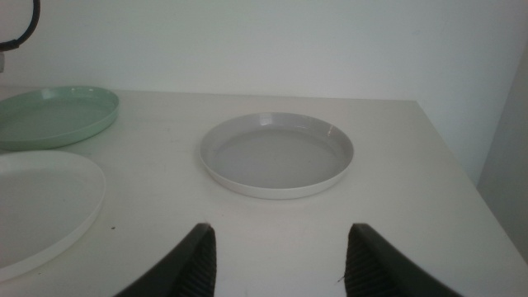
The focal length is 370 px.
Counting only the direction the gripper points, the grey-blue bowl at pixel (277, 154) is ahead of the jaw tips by 13.3 inches.
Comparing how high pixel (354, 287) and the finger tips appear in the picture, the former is lower.
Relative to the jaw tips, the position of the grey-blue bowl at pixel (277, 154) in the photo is higher.
